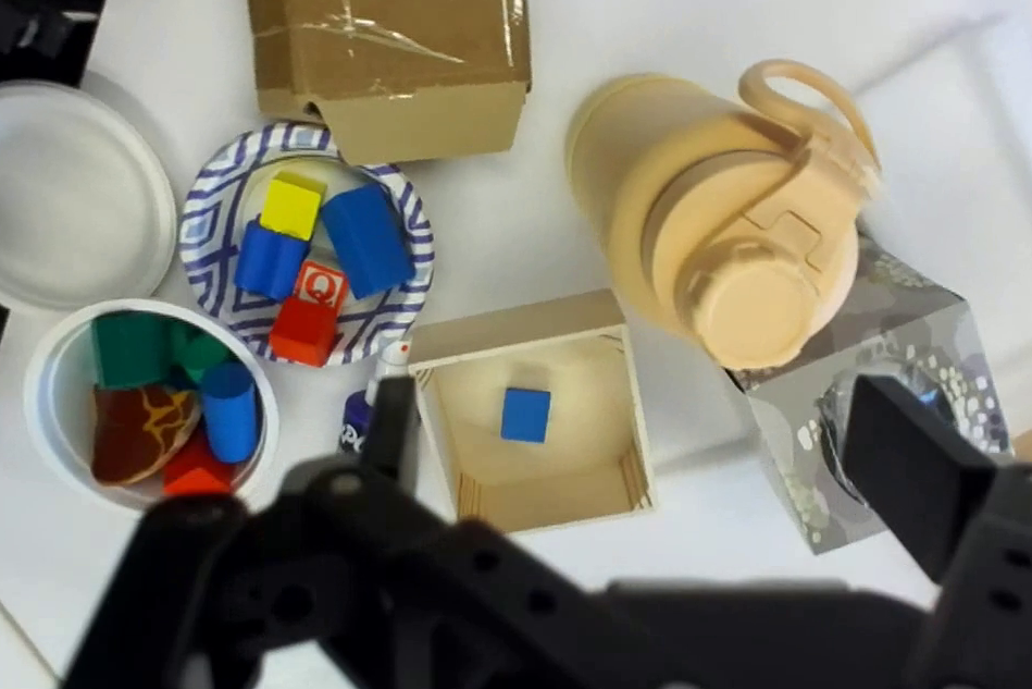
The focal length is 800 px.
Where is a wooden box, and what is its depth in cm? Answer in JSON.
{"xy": [572, 464], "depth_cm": 54.3}
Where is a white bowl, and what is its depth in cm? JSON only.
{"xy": [60, 380], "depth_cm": 48.9}
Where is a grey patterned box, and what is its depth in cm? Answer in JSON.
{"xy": [900, 331], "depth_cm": 38.0}
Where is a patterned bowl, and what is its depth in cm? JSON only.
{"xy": [291, 146], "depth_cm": 44.9}
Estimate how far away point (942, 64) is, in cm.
44.9
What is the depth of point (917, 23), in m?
0.451
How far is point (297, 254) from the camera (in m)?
0.469
